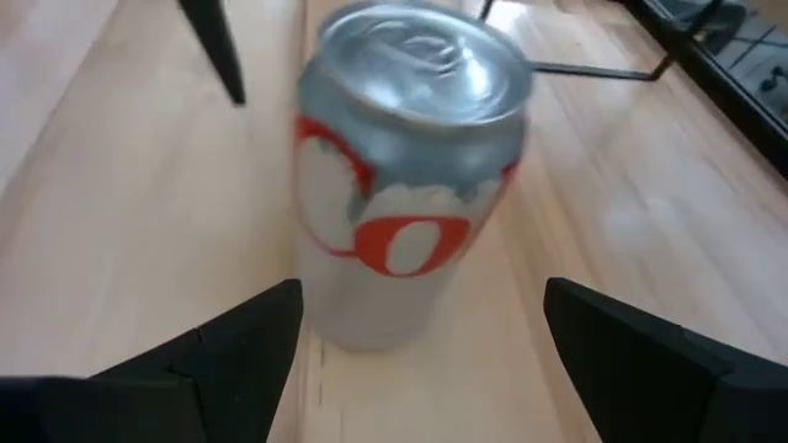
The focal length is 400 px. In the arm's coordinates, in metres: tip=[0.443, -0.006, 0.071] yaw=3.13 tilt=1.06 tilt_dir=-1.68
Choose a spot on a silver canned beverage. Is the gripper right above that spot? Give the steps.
Silver canned beverage: at (414, 84)
Spot straight below the gripper: (382, 383)
Error right in the picture ~ -0.013 m, after correcting for the viewing angle (in raw pixels, the point is right of the landing spot)
Error up in the picture ~ 0.028 m
Picture right, in the arm's axes = (cos(yaw), sin(yaw)) = (cos(3.13), sin(3.13)) = (-1.000, 0.012)
Picture up, in the arm's axes = (-sin(yaw), cos(yaw)) = (-0.012, -1.000)
Move = error right * picture right + error up * picture up = -0.013 * (-1.000, 0.012) + 0.028 * (-0.012, -1.000) = (0.013, -0.028) m
New position = tip + move = (0.443, -0.006) + (0.013, -0.028) = (0.456, -0.034) m
Length of the move = sqrt(0.013**2 + (-0.028)**2) = 0.031 m
Lined up (within 0.02 m)? 0.031 >= 0.02, so no
